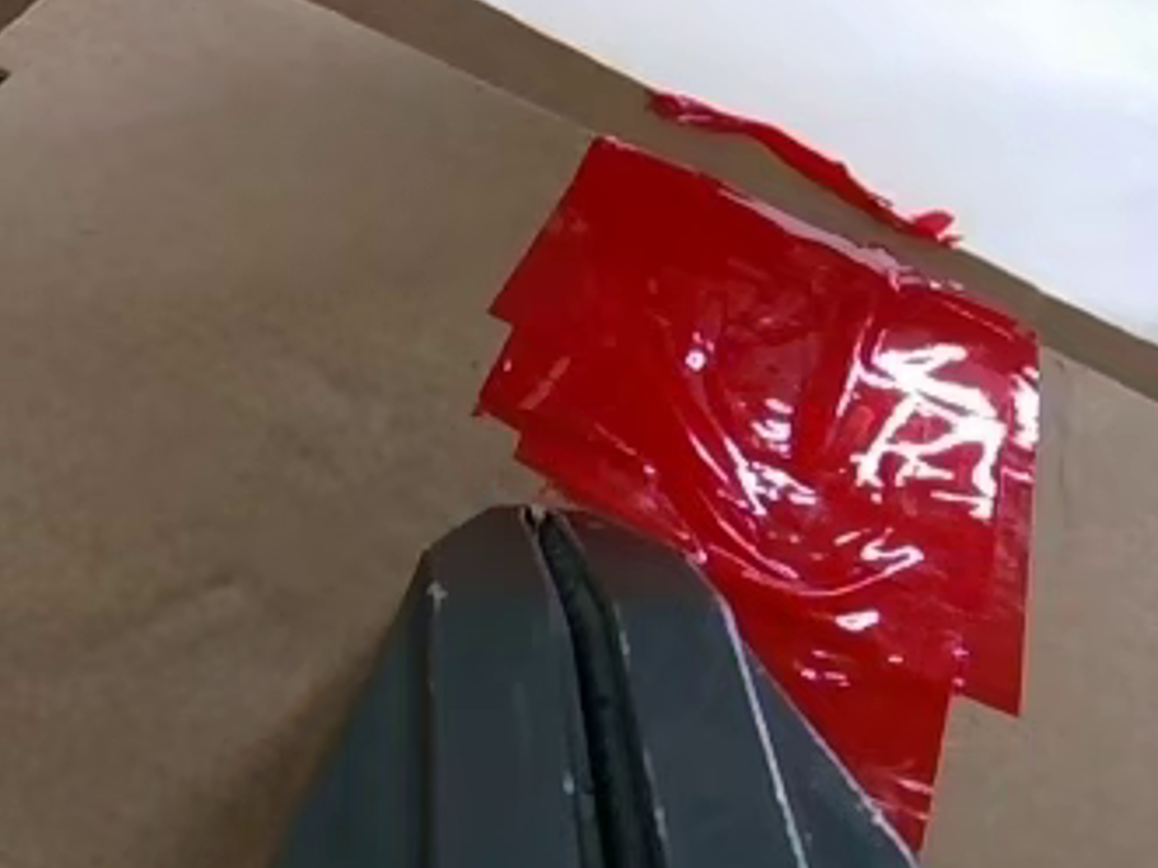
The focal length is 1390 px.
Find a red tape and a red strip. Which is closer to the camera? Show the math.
Red tape: at (732, 379), depth ≈ 11.8 cm
Red strip: at (683, 110), depth ≈ 15.5 cm
Depths: 11.8 < 15.5
Closer: red tape
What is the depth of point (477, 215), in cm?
12.4
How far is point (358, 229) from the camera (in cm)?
12.0
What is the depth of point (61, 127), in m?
0.12
